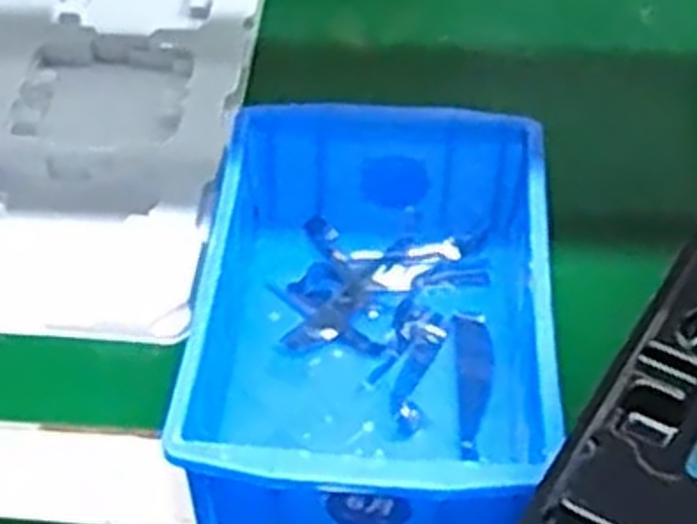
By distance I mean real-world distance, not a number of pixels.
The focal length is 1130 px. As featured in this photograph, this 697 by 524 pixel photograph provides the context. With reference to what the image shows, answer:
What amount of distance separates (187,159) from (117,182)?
0.04 metres

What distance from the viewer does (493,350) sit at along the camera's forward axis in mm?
483

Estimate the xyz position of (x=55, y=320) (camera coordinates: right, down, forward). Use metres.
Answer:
(-0.130, 0.025, 0.493)

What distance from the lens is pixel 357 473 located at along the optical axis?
1.206 ft

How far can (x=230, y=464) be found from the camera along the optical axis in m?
0.37

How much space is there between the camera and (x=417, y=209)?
0.53 m

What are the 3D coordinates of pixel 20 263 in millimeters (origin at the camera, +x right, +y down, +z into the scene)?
(-151, 1, 515)

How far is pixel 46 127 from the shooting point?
0.60 meters

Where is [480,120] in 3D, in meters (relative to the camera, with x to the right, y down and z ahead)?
(0.057, -0.061, 0.512)

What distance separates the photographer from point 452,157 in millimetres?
520

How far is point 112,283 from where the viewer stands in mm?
506

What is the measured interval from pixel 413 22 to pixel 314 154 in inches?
10.25

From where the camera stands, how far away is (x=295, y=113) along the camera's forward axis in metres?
0.51

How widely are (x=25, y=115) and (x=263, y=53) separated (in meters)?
0.15

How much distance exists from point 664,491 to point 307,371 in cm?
20.8

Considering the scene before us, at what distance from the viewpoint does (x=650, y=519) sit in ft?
0.92
